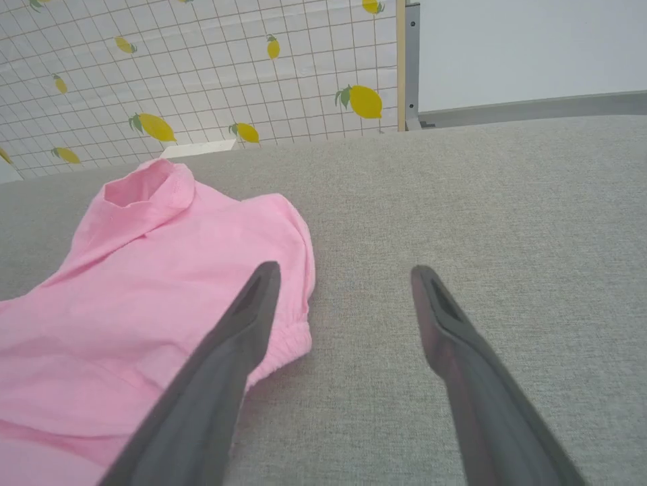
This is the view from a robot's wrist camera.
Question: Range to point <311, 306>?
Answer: About 22.8cm

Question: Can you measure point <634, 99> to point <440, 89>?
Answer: About 54.3cm

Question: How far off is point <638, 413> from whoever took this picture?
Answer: About 14.9cm

